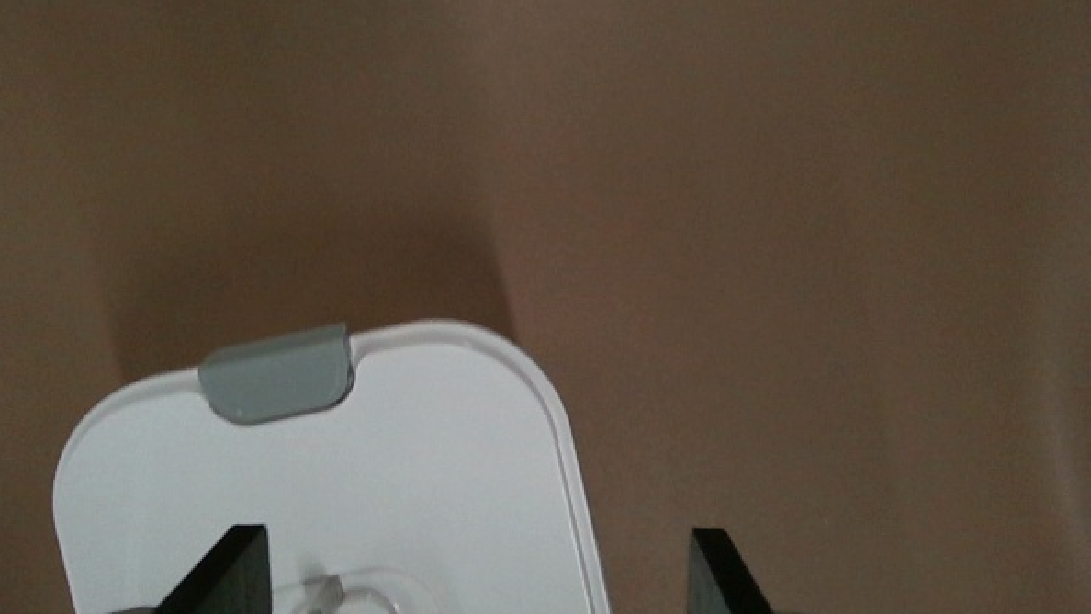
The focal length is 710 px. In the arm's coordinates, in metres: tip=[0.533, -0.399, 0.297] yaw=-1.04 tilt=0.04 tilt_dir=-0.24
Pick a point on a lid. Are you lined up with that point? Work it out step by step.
Lid: at (425, 438)
Where the gripper would land: (490, 421)
Offset right in the picture: about -0.028 m
Offset up in the picture: about -0.007 m
Picture right, in the arm's axes = (cos(yaw), sin(yaw)) = (cos(-1.04), sin(-1.04)) = (0.506, -0.862)
Picture up, in the arm's axes = (-sin(yaw), cos(yaw)) = (0.862, 0.506)
Move = offset right * picture right + offset up * picture up = -0.028 * (0.506, -0.862) + (-0.007) * (0.862, 0.506) = (-0.020, 0.021) m
Target = tip + move = (0.533, -0.399) + (-0.020, 0.021) = (0.513, -0.378) m
Distance to move = sqrt((-0.020)^2 + 0.021^2) = 0.029 m
Lined up (within 0.02 m)? 0.029 >= 0.02, so no
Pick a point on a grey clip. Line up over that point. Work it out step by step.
Grey clip: at (278, 374)
Where the gripper would land: (490, 421)
Offset right in the picture: about -0.089 m
Offset up in the picture: about 0.023 m
Picture right, in the arm's axes = (cos(yaw), sin(yaw)) = (cos(-1.04), sin(-1.04)) = (0.506, -0.862)
Picture up, in the arm's axes = (-sin(yaw), cos(yaw)) = (0.862, 0.506)
Move = offset right * picture right + offset up * picture up = -0.089 * (0.506, -0.862) + 0.023 * (0.862, 0.506) = (-0.025, 0.088) m
Target = tip + move = (0.533, -0.399) + (-0.025, 0.088) = (0.508, -0.311) m
Distance to move = sqrt((-0.025)^2 + 0.088^2) = 0.091 m
Lined up before moving (within 0.02 m)? 0.091 >= 0.02, so no
